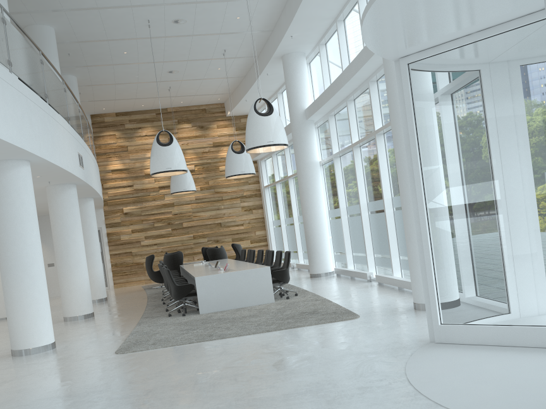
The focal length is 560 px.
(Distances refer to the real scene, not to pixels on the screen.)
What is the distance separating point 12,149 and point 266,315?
474 cm

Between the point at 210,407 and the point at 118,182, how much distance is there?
17894mm

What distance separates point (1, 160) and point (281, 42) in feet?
26.2

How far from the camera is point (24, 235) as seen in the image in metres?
8.89

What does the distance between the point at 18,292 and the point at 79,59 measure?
858cm

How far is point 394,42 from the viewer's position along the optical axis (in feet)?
18.3

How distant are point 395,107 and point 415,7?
3629 millimetres

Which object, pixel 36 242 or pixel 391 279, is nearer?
pixel 36 242

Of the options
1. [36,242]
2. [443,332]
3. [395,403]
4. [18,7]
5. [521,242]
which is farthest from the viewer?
[18,7]

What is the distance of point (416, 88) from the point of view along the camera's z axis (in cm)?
607

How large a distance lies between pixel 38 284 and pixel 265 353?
4349 millimetres

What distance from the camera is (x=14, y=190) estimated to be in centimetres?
890

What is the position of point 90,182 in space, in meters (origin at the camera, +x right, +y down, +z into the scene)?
(-4.45, -0.52, 13.74)

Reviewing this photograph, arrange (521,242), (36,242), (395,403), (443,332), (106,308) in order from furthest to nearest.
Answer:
(106,308) > (36,242) > (443,332) > (521,242) > (395,403)

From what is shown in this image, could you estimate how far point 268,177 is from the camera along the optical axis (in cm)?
2215

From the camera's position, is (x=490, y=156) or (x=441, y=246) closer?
(x=490, y=156)

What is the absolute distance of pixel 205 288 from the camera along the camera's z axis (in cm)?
1082

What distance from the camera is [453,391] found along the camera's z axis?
14.3 feet

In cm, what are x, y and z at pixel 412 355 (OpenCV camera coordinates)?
(143, 154, 562)

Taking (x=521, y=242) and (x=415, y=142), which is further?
(x=415, y=142)

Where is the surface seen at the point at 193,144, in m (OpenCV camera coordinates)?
(-3.14, -2.33, 22.24)

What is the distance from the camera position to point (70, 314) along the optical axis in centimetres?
1255

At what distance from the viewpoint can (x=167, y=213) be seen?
21.9 metres
